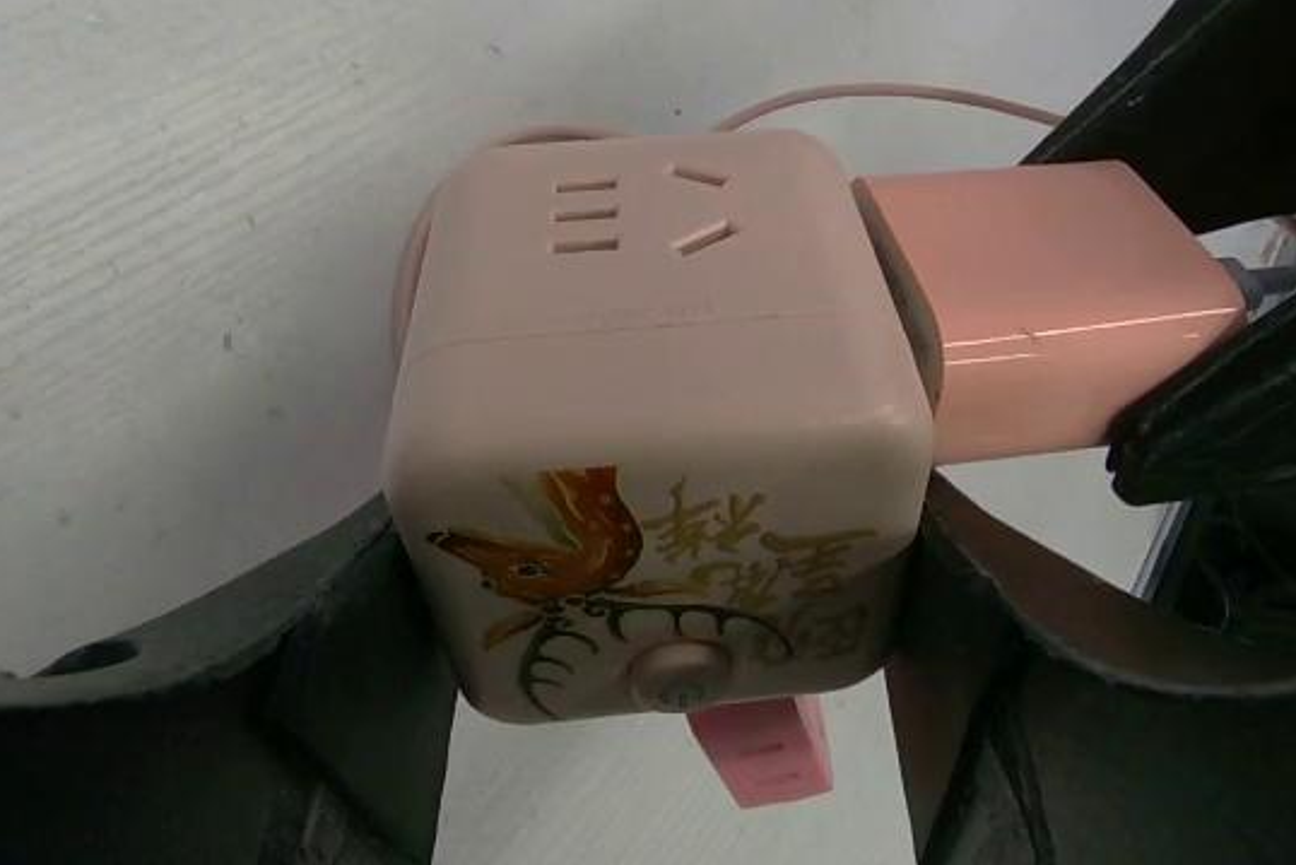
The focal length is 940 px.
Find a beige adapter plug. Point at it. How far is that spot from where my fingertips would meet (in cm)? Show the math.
Where the fingertips would meet: at (683, 452), depth ≈ 14.8 cm
Beige adapter plug: at (663, 427), depth ≈ 9.1 cm
Ahead = object depth - fingertip depth = 9.1 - 14.8 = -5.7 cm
Right of the fingertips ≈ 0.1 cm
Down from the fingertips ≈ -1.2 cm
Distance = √(ahead² + right² + down²) = √((-5.7)² + 0.1² + (-1.2)²) = 5.8 cm
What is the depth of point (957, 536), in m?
0.103
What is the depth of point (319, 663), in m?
0.081
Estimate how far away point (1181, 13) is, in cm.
14.5
